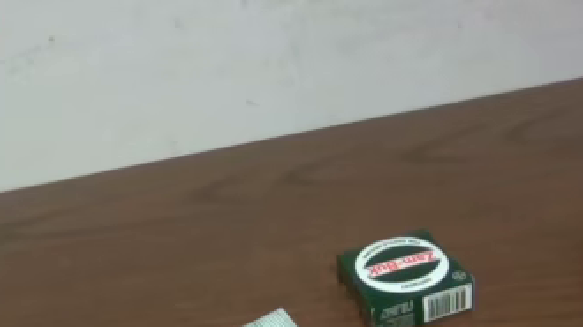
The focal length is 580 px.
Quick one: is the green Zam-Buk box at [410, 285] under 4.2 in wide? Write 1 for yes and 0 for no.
1

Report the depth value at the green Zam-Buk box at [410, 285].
33.5 cm.

